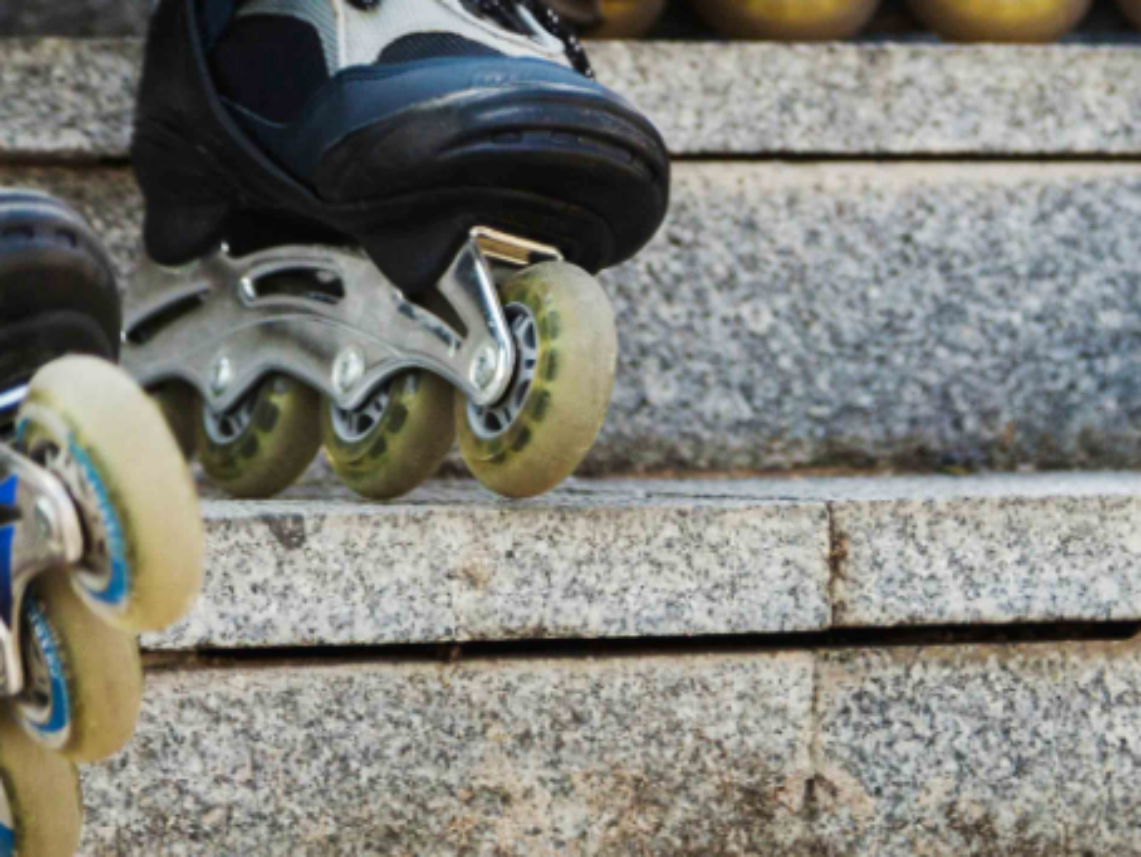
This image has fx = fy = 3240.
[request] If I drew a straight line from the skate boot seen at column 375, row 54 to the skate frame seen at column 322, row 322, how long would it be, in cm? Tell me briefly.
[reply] Approximately 11.4 cm.
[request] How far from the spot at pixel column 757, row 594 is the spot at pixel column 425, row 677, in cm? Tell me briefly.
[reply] Straight line: 11.3 cm.
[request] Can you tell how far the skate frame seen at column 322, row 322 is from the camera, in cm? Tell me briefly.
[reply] It's about 108.9 cm away.
